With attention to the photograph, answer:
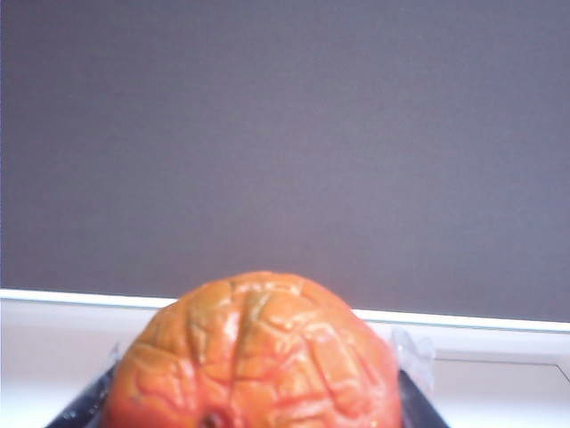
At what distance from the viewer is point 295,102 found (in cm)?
30.8

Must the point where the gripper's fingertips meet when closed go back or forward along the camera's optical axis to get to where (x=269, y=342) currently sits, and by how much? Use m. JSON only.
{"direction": "back", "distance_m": 0.022}

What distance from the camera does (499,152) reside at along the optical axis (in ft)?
1.09

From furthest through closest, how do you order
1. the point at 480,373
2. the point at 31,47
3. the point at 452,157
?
the point at 480,373 → the point at 452,157 → the point at 31,47

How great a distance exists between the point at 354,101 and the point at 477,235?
174 mm

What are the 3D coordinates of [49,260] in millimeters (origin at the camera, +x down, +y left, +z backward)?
(42, 222, -372)

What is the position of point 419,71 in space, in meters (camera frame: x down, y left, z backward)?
(-0.105, -0.093, -0.299)

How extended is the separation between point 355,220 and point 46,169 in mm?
261

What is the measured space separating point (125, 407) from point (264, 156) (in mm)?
271

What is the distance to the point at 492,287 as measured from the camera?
0.40m

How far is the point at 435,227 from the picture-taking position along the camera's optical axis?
36.6 cm

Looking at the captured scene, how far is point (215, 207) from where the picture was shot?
350 millimetres

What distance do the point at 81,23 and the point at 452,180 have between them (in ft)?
1.00

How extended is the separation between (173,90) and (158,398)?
272 millimetres

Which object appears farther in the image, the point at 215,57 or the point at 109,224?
the point at 109,224

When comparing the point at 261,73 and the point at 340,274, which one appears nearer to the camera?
the point at 261,73

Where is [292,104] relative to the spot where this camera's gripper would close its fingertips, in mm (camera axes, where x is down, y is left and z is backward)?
(-122, -9, -213)

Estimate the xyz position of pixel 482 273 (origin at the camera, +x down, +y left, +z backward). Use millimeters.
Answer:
(56, -184, -394)

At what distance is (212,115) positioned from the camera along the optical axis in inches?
12.25

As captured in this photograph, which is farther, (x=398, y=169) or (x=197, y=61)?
(x=398, y=169)

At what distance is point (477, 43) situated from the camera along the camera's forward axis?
0.950 feet

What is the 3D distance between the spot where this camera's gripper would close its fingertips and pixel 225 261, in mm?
287

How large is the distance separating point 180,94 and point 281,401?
27.7 centimetres

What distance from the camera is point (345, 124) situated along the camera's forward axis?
31.7 centimetres

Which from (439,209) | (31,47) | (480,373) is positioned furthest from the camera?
(480,373)

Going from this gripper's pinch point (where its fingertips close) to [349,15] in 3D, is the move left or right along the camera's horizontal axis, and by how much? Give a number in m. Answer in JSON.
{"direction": "right", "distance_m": 0.048}

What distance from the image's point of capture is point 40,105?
30.5cm
